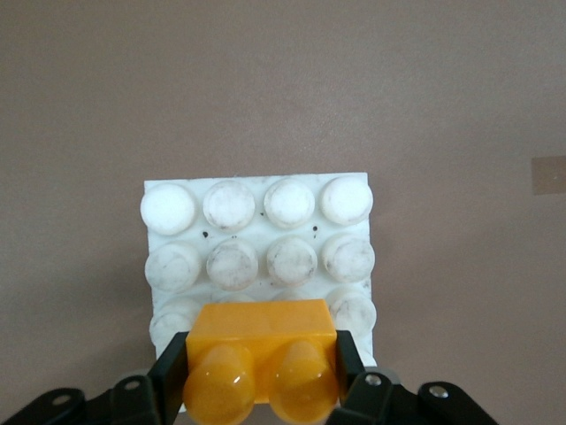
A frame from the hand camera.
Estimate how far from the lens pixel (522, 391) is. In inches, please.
8.8in
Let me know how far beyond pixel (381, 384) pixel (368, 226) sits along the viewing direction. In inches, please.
3.7in
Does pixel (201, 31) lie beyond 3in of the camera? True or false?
true
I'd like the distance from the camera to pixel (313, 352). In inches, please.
5.2in
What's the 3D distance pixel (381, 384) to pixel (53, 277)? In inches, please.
7.3in
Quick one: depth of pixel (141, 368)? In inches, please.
7.9in
